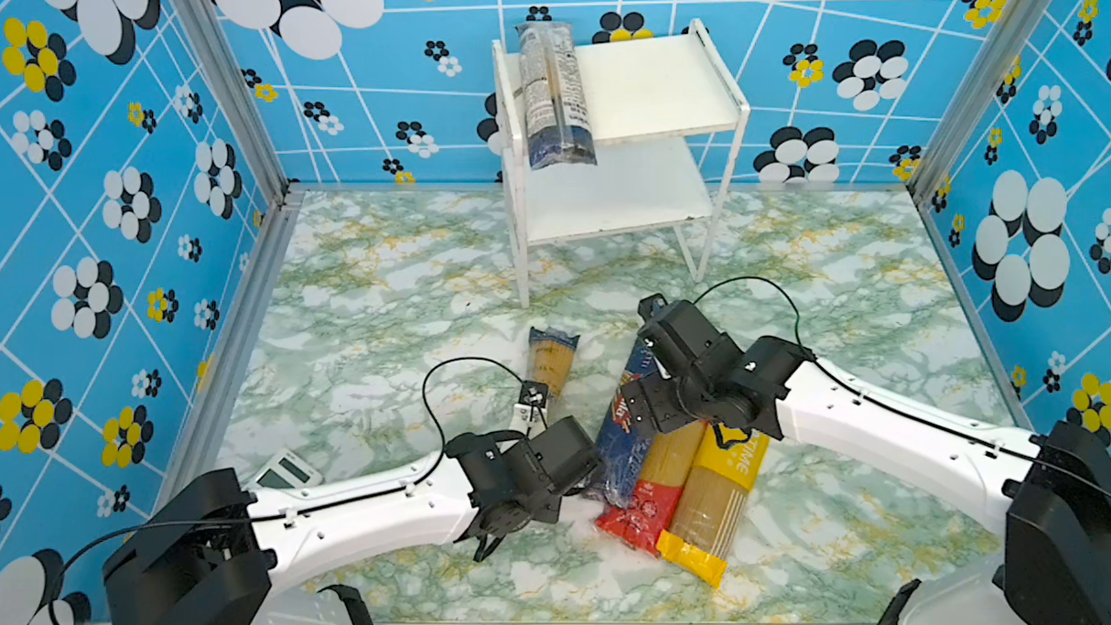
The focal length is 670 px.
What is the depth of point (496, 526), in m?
0.586
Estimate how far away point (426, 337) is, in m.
1.035
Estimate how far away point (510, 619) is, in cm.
79.0
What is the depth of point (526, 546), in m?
0.839
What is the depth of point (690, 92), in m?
0.879
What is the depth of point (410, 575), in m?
0.817
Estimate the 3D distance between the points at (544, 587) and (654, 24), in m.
0.789
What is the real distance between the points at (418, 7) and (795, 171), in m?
0.724
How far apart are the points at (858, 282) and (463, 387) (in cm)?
65.3
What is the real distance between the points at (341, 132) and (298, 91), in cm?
10.0
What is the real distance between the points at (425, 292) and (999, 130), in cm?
93.6
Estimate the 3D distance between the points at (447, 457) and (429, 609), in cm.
33.3
